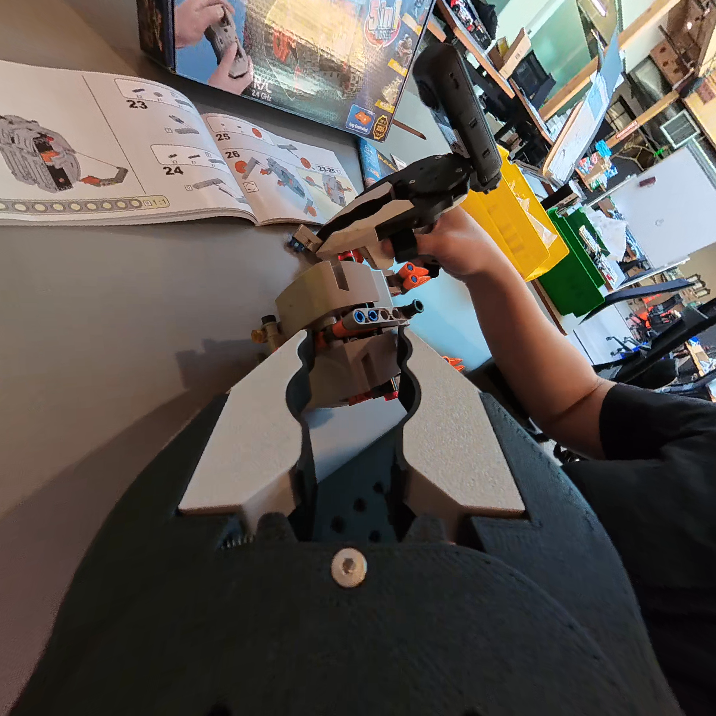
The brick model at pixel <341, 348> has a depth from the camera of 14 cm.
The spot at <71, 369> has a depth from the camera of 16 cm.
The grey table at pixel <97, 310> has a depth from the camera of 18 cm.
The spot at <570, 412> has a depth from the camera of 37 cm.
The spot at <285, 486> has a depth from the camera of 7 cm.
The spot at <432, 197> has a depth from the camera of 27 cm.
